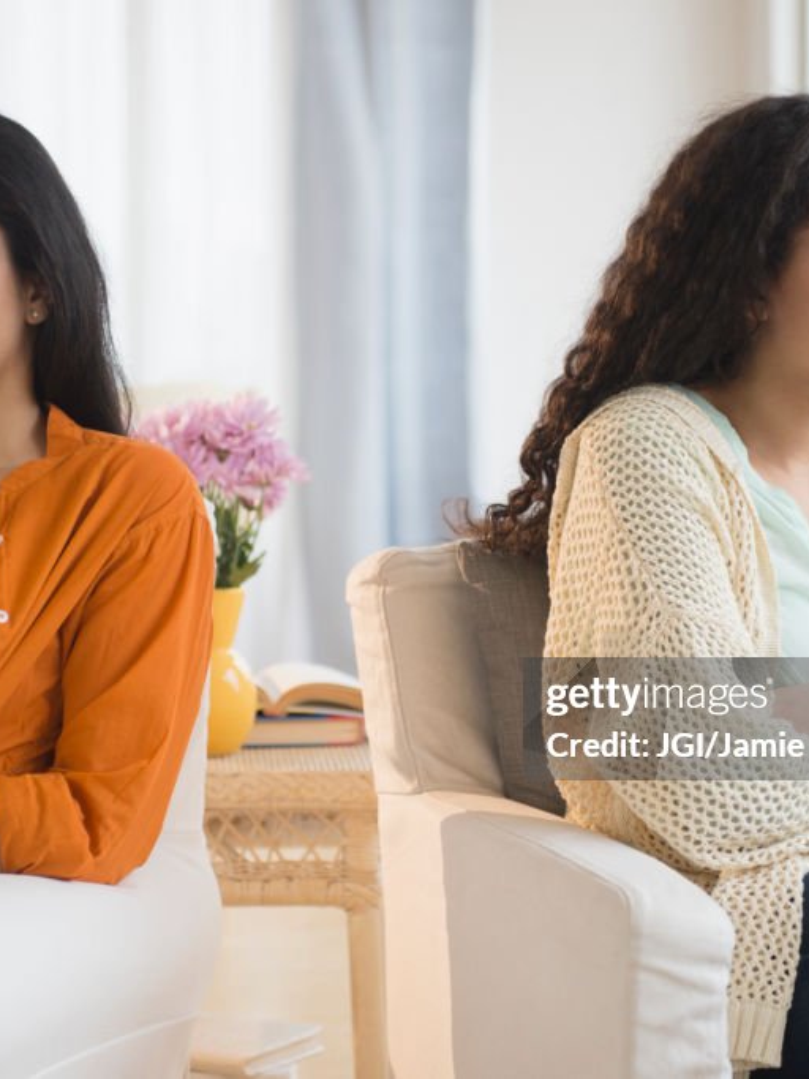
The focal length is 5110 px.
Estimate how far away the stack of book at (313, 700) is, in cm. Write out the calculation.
Endpoints: (247, 735), (366, 734)
Actual size ≈ 12.3 cm
Size in the image = sqrt((366 - 247)^2 + (735 - 734)^2) = 119 px
Depth = focal length * actual size / size in the image = 5110 * 12.3 / 119 = 528.2 cm
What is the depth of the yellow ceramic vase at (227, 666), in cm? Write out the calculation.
Endpoints: (235, 586), (231, 754)
Actual size ≈ 16.8 cm
Size in the image = sqrt((235 - 231)^2 + (754 - 586)^2) = 168 px
Depth = focal length * actual size / size in the image = 5110 * 16.8 / 168 = 511.0 cm
